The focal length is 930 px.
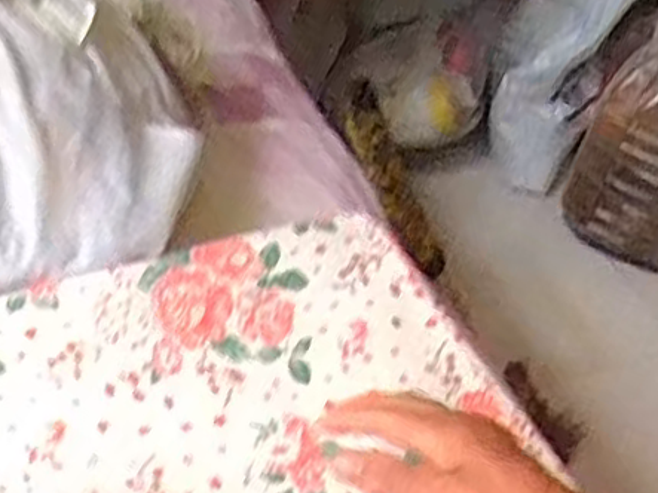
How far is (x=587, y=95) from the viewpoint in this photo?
1.788m

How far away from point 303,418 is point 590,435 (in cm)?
122.8

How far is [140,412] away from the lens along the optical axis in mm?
581

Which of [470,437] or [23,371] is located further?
[23,371]

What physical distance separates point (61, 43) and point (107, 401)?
245mm

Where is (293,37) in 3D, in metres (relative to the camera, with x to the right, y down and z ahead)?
(-0.063, -0.365, 1.633)

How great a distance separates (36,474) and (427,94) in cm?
125.1

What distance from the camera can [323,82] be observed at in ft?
5.633

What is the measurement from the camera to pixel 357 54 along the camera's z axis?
5.474ft

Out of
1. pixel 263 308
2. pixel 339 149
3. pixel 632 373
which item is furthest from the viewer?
pixel 632 373

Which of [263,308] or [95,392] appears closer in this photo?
[95,392]

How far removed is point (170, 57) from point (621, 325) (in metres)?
1.078

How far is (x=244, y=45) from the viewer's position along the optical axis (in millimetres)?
985

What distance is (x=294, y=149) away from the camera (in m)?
0.860

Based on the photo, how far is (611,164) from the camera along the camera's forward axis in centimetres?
164.2

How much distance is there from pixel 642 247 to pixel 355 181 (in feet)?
3.968

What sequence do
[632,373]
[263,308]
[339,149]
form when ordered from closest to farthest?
[263,308] → [339,149] → [632,373]

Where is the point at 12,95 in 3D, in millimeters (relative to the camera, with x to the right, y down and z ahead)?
(-207, -99, 603)

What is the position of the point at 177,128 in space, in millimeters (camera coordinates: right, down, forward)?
(-112, -87, 686)

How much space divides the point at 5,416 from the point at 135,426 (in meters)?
0.079

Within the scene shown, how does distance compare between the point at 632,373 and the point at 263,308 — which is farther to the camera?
the point at 632,373

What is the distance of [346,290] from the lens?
0.681 meters

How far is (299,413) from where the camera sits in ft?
1.998
